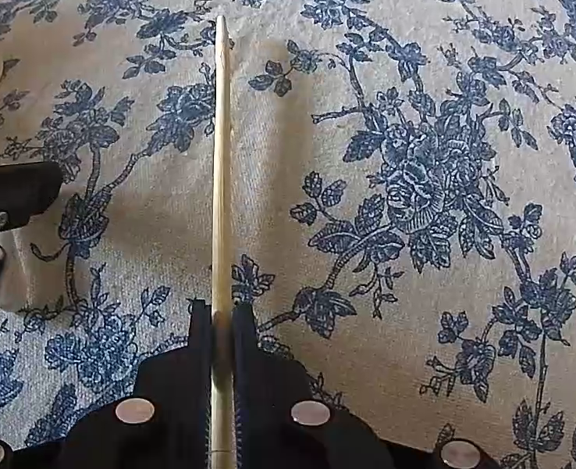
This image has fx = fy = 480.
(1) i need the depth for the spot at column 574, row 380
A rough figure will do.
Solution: It's about 14 centimetres away.
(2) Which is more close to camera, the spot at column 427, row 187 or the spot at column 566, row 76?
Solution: The spot at column 427, row 187 is nearer.
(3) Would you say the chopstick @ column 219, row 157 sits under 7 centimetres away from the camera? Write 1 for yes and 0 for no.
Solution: 0
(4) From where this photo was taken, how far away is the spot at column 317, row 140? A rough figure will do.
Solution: The camera is 17 centimetres from the spot at column 317, row 140.
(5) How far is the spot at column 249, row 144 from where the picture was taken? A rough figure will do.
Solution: The spot at column 249, row 144 sits about 17 centimetres away.
